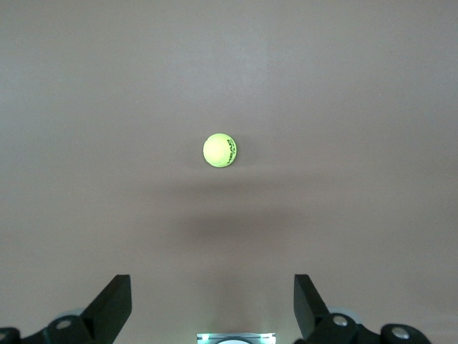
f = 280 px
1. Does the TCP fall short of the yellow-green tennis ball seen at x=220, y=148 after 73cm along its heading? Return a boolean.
false
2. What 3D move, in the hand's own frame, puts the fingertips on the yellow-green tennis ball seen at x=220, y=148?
1.2cm to the left, 8.0cm up, 37.2cm forward
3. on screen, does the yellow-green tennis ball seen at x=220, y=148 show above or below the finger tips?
above
